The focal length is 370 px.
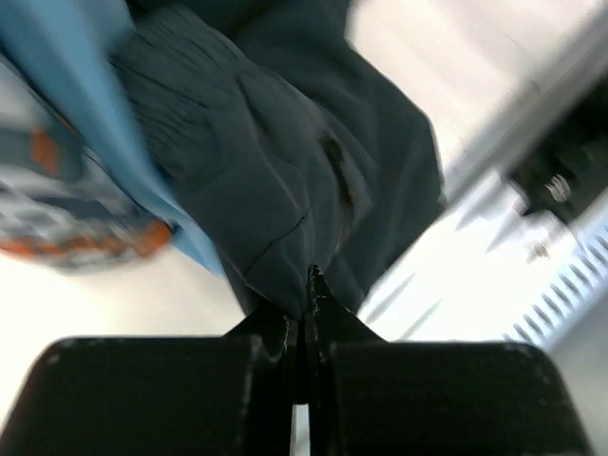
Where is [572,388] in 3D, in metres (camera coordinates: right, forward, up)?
(0.215, 0.290, -0.128)

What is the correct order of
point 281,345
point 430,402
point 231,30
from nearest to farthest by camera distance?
1. point 430,402
2. point 281,345
3. point 231,30

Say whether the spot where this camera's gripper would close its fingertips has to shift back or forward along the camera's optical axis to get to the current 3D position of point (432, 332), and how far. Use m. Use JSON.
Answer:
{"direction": "forward", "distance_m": 0.150}

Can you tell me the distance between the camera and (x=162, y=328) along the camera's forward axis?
30.9cm

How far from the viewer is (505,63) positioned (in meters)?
0.321

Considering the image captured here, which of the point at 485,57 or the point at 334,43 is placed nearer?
the point at 334,43

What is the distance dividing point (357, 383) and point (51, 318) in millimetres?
364

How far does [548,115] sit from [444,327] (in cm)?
20.1

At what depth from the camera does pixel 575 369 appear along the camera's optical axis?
0.957ft

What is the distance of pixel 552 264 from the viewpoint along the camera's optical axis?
299mm

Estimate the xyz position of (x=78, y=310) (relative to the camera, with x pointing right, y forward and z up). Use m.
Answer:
(-0.193, 0.313, -0.070)

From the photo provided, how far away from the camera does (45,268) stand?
0.319 m

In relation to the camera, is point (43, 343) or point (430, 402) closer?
point (430, 402)

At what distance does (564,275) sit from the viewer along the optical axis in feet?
0.978

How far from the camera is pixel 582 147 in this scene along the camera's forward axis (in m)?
0.295

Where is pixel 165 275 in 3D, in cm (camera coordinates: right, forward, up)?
(-11.8, 31.4, -4.1)

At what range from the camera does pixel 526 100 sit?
31.6 centimetres

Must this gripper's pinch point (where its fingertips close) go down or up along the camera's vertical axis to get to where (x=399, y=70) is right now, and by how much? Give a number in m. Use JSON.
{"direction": "up", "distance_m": 0.156}

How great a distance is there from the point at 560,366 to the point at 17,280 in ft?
1.514

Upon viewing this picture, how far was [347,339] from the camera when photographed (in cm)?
7.7

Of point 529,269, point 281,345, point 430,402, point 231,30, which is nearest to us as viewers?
point 430,402

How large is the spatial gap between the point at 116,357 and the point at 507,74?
1.234 ft

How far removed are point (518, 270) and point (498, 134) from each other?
0.116 m

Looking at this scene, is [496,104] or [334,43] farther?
[496,104]

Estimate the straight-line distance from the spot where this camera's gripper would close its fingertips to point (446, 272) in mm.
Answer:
196

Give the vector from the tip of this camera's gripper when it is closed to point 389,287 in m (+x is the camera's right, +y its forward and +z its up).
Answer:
(0.071, 0.155, -0.031)

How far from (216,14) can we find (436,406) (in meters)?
0.284
